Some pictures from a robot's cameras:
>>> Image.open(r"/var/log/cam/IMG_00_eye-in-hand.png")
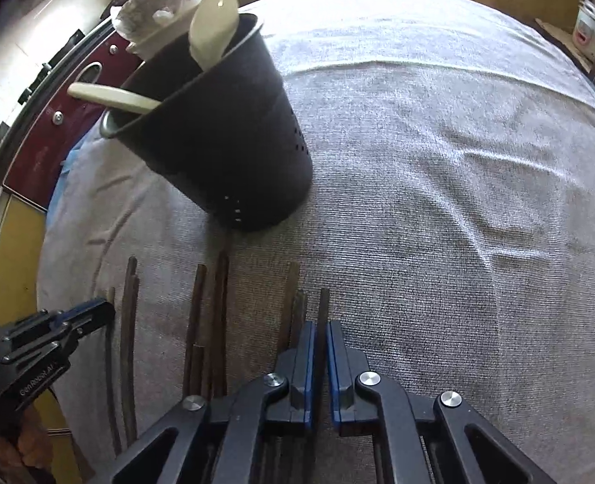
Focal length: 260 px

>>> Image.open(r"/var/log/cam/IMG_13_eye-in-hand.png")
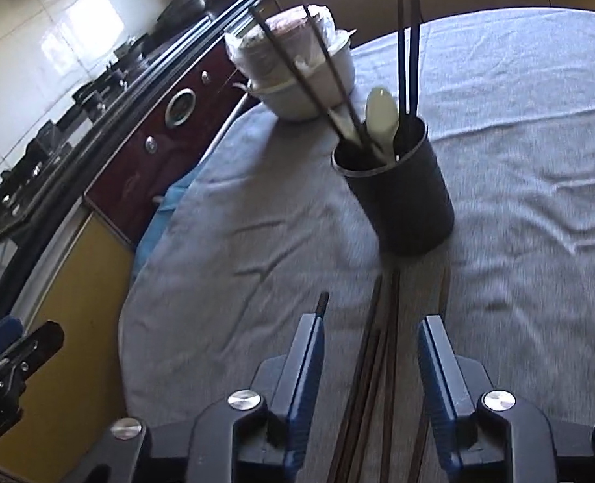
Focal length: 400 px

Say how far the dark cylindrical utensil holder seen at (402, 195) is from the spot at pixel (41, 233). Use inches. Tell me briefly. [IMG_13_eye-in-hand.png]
~19.8 inches
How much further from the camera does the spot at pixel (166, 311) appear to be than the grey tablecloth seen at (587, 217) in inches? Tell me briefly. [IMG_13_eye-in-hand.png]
Just about 8.5 inches.
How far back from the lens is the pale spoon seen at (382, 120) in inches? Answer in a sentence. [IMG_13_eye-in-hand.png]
I'd estimate 12.6 inches.
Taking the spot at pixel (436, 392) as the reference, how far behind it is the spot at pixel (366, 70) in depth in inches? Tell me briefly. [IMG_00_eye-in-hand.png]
Roughly 3.4 inches.
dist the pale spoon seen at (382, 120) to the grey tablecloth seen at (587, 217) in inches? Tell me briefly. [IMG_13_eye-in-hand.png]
~7.7 inches
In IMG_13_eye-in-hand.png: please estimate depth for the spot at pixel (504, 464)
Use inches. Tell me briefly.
2.3 inches or so.
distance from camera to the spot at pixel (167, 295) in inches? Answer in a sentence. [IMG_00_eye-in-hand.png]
That's 6.4 inches.
